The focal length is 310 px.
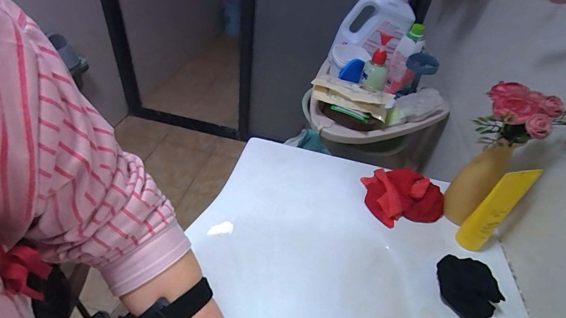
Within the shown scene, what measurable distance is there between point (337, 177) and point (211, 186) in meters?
1.106

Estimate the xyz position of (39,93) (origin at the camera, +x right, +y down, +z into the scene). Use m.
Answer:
(-0.149, -0.040, 0.198)

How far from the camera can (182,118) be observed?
84.66 inches

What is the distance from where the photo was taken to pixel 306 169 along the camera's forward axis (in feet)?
1.880

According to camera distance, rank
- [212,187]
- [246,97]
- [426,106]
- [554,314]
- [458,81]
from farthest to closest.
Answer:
[246,97] → [212,187] → [458,81] → [426,106] → [554,314]

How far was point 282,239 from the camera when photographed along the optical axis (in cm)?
48.4

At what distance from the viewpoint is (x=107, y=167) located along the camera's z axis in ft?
0.823

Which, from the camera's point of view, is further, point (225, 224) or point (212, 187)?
point (212, 187)

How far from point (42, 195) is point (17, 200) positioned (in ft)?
0.044

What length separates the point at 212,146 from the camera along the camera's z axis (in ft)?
6.264

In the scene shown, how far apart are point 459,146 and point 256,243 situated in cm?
61.8

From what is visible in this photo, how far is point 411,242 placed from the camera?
1.571 feet

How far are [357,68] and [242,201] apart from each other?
46.6 centimetres

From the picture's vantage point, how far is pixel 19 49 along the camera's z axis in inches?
7.41

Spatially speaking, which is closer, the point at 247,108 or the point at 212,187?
the point at 212,187

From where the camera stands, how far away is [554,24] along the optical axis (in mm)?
477

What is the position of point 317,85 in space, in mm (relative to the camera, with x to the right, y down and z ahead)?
(76, -160, 675)

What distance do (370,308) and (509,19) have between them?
61.2cm

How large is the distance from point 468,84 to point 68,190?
906 millimetres

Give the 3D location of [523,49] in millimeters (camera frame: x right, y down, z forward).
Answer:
(474, -216, 589)

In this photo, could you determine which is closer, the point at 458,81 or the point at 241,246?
the point at 241,246

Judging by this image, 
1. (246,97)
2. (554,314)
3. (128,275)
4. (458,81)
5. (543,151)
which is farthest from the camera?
(246,97)

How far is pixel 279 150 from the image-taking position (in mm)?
601
